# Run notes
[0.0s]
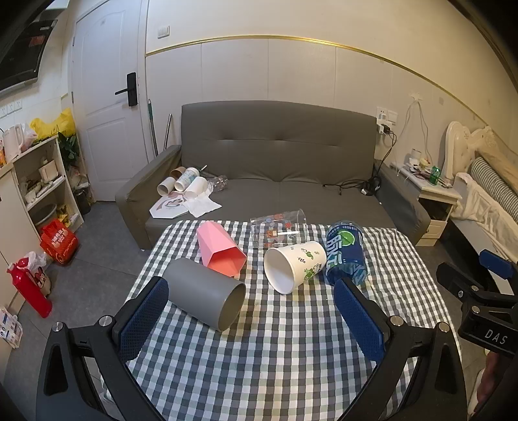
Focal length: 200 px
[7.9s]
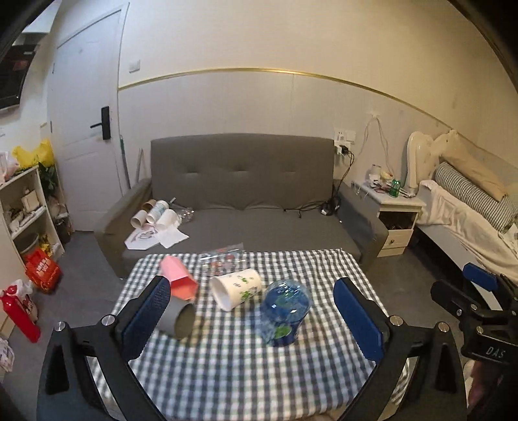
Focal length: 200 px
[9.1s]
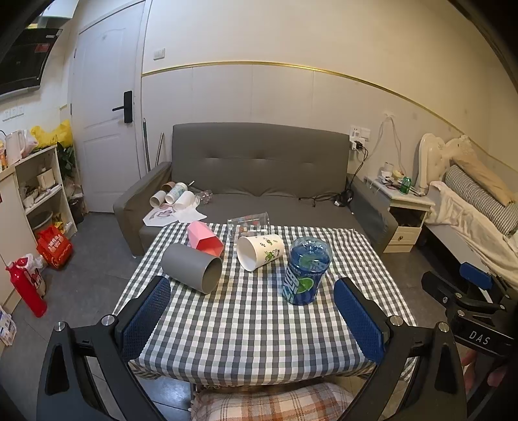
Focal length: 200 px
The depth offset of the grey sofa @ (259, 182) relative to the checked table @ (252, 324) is 0.926 meters.
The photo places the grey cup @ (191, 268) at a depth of 0.318 meters.
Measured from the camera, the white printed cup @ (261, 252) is 0.377 meters away.
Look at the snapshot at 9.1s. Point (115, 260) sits 1.072 meters from the camera.
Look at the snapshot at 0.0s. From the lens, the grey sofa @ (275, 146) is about 1.032 meters away.
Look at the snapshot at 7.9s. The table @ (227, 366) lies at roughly 0.256 meters from the camera.
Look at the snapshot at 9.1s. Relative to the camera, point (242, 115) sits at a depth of 1.164 meters.
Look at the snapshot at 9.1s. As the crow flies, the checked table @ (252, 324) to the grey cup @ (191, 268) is 0.138 meters.
